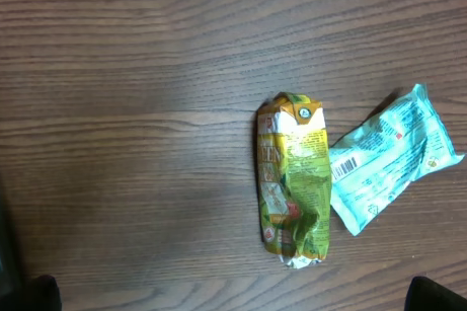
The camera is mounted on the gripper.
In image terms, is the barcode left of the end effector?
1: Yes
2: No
2: No
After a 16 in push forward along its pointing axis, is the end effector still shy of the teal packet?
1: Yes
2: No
2: No
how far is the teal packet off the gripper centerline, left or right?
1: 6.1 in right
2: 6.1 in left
1: 6.1 in right
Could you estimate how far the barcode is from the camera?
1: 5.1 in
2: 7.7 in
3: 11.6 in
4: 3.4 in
3: 11.6 in
